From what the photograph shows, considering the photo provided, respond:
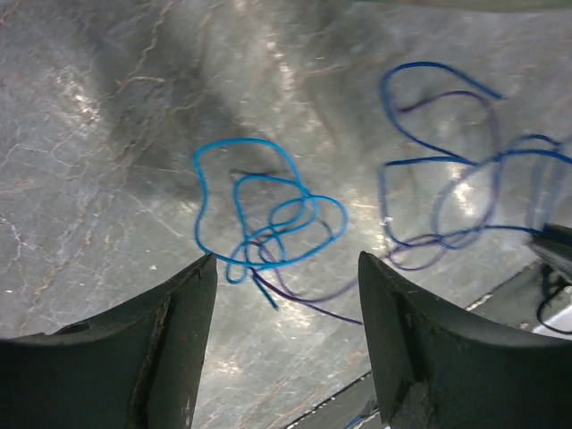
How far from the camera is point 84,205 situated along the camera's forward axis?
151 mm

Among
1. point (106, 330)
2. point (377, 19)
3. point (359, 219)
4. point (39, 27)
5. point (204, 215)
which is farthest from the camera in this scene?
point (359, 219)

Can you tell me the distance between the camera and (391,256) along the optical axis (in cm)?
23.7

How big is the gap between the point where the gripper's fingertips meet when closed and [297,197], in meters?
0.047

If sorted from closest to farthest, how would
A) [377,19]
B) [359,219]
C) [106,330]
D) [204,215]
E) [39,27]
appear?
1. [106,330]
2. [39,27]
3. [377,19]
4. [204,215]
5. [359,219]

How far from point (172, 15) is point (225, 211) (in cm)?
8.7

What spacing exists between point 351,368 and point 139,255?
0.691 ft

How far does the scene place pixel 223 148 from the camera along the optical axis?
158mm

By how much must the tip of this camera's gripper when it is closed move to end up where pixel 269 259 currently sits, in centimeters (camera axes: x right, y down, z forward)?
(-1.0, 0.6, 5.3)

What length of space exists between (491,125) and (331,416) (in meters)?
0.285

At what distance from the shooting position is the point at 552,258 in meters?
0.161

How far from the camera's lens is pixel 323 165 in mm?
180

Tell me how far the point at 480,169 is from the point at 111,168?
209 millimetres

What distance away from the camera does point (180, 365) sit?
0.099m

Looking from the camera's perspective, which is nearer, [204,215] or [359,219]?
[204,215]

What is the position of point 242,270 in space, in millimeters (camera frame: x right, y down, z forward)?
(-28, 31, 200)

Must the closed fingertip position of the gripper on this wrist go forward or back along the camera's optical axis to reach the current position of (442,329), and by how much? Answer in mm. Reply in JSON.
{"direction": "back", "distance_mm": 78}

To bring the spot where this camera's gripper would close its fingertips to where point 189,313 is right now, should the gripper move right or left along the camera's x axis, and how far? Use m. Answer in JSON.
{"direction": "left", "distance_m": 0.029}

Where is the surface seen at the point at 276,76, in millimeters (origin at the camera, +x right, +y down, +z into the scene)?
(-6, -59, 149)

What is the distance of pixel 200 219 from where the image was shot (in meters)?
0.173

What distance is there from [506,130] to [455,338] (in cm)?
19.3

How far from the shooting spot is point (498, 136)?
8.32 inches

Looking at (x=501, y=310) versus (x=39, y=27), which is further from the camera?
(x=501, y=310)

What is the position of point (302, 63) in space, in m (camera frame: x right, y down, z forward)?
(0.005, -0.065, 0.150)

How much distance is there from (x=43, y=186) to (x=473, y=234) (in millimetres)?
262

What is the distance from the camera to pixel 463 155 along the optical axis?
21.0 centimetres
